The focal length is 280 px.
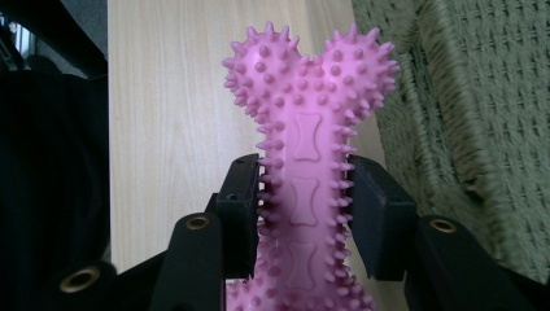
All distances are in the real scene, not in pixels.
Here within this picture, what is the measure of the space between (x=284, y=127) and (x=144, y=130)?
0.225 m

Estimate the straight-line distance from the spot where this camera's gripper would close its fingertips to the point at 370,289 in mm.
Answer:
152

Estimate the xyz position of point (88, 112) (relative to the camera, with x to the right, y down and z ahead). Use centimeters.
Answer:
(-24.0, -5.6, 36.2)

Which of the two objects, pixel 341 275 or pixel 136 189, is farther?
pixel 136 189

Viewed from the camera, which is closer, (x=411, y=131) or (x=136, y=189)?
(x=411, y=131)

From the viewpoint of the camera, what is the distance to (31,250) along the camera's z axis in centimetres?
29.5

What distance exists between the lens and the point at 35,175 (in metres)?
0.309

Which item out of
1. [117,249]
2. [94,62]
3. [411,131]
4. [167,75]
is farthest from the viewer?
[94,62]

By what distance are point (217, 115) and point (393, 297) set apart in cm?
20.6

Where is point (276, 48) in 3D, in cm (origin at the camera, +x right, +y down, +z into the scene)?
(0.1, -3.0, 8.0)

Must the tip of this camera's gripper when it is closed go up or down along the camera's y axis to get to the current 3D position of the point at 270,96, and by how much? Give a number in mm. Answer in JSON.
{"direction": "up", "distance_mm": 23}

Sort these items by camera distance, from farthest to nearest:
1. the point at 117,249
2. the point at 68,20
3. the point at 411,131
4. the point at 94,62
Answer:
the point at 94,62
the point at 68,20
the point at 117,249
the point at 411,131

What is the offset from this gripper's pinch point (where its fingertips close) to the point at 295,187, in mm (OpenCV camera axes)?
(-3, 2, -34)

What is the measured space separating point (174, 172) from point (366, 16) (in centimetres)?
21.4

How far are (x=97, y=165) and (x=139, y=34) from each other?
6.45 inches

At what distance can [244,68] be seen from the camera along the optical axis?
8.1cm

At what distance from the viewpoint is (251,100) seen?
81mm

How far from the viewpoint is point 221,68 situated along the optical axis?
266 mm

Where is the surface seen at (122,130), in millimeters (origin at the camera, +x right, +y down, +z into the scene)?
(-146, -24, 269)

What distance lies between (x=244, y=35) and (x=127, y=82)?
0.125 meters

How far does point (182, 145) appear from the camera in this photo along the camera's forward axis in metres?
0.257

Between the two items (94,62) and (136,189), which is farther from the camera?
(94,62)

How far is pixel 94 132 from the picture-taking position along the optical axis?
352mm

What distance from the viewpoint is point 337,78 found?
0.079 m

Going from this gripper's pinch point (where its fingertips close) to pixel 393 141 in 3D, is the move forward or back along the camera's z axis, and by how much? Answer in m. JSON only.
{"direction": "forward", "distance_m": 0.094}

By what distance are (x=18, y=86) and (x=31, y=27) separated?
13.2 centimetres

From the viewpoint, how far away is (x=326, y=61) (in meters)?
0.080
